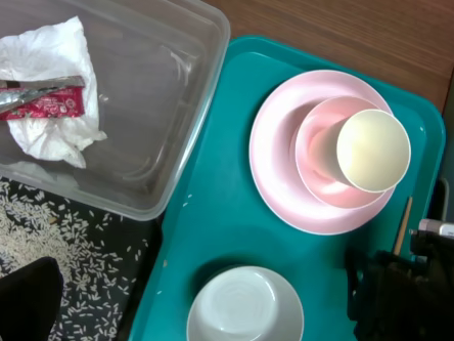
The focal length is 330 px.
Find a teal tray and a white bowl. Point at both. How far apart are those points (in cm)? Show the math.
Teal tray: at (224, 230), depth ≈ 37.5 cm
White bowl: at (246, 307), depth ≈ 37.4 cm
Gap across the image ≈ 9.0 cm
Depth gap = 37.5 - 37.4 = 0.1 cm
Total distance = √(gap across the image² + depth gap²) = √(9.0² + 0.1²) = 9.0 cm
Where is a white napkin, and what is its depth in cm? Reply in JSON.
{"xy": [42, 54], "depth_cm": 31.7}
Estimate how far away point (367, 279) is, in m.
0.316
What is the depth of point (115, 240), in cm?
35.5
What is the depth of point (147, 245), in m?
0.360
